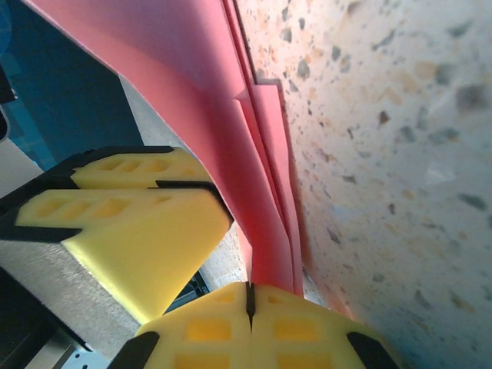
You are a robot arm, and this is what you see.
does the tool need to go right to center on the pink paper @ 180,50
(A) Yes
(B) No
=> B
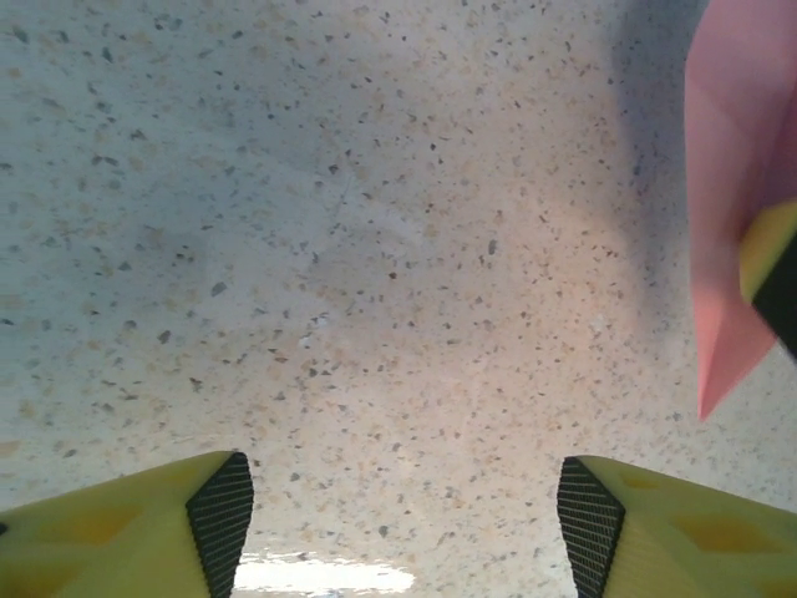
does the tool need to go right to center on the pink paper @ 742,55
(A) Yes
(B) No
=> A
